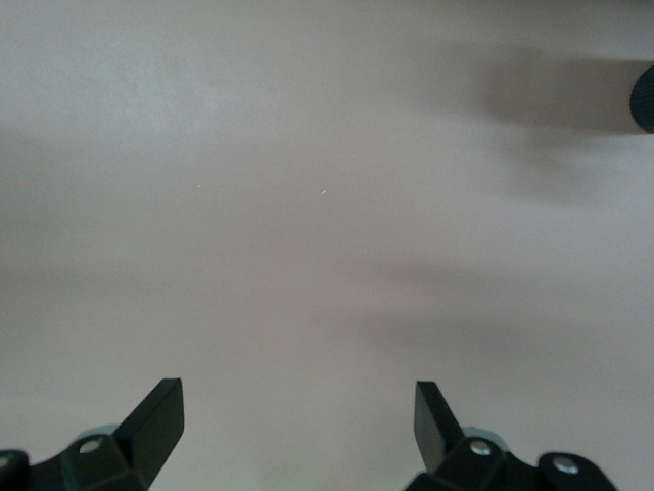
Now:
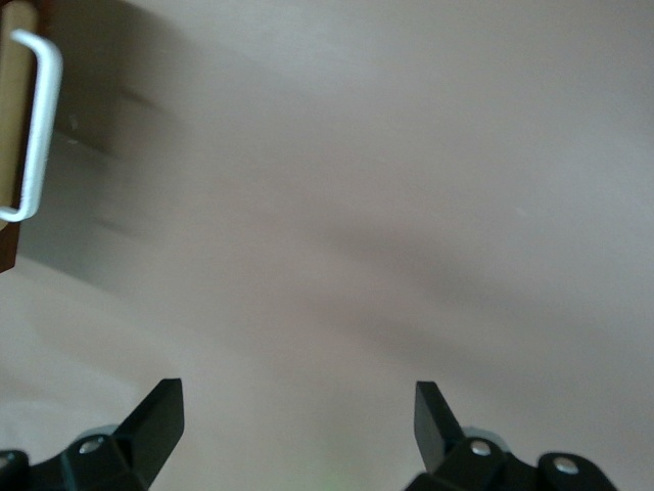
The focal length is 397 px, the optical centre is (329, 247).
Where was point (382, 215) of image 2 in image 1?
[215, 232]
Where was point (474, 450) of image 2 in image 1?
on the gripper
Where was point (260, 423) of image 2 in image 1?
[185, 452]
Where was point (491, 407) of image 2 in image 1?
[372, 365]
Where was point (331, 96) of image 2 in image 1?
[138, 151]
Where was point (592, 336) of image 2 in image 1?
[424, 275]
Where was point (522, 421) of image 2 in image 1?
[403, 368]
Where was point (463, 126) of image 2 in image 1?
[249, 142]
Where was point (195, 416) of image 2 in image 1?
hidden
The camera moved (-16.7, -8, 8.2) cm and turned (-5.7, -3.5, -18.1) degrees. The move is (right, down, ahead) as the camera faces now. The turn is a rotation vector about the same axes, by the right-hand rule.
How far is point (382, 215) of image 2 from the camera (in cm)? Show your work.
Match in image 1: (215, 232)
Lens distortion: small
Without the rotation = (215, 232) rotated by (5.7, 3.5, 18.1) degrees = (256, 162)
Disparity in x = 256 - 382 = -126 px
Pixels from centre = 256 - 329 = -73 px
Depth = (focal length * move right - pixels from centre * move ahead) / disparity = (397 * (-16.7) - (-73) * 8.2) / (-126) = (-6629.9 - (-598.6)) / (-126) = -6031.3 / (-126) = 47.9 cm
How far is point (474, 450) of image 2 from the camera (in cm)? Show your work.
Match in image 1: it moves with the camera, so can't triangulate
Depth by eye ≈ 10.4 cm
